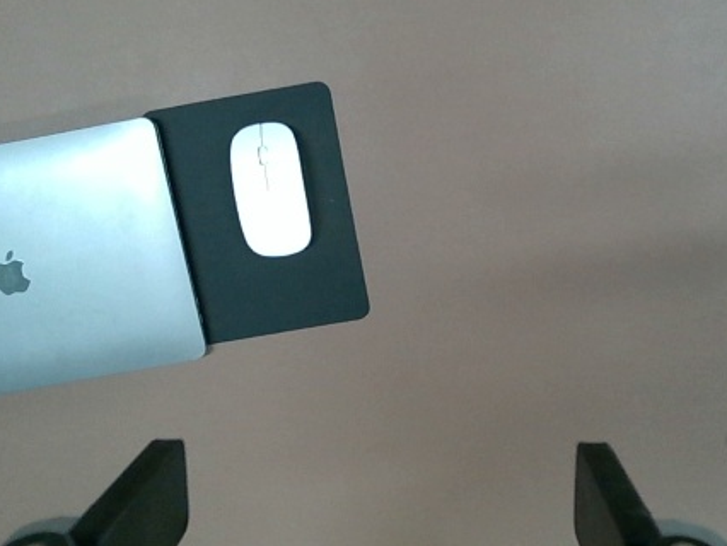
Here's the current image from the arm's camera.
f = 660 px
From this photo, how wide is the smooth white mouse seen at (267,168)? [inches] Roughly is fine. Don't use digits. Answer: two inches
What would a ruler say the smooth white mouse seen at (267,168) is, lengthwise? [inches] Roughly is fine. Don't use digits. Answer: four inches
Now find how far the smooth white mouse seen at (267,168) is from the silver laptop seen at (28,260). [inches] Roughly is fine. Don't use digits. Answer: nine inches
